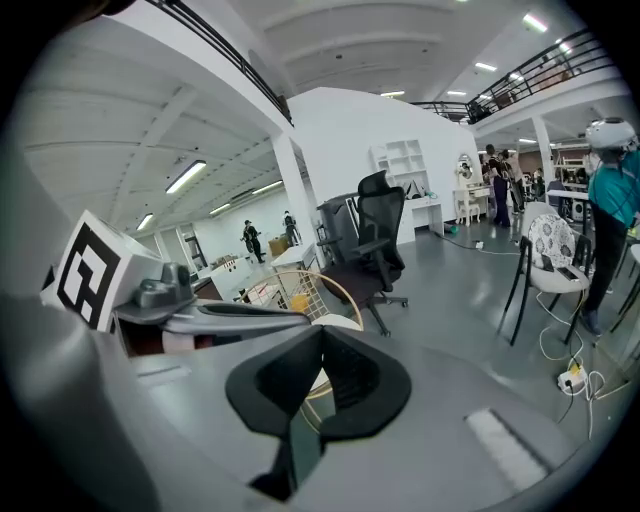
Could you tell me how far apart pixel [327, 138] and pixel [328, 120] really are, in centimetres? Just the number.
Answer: 42.2
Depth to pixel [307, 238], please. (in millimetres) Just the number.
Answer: 2399
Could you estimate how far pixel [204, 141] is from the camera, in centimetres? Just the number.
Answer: 170.1
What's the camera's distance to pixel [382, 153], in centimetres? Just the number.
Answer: 246.9
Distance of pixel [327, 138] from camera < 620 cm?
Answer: yes
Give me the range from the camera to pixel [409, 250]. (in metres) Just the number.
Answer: 2.166
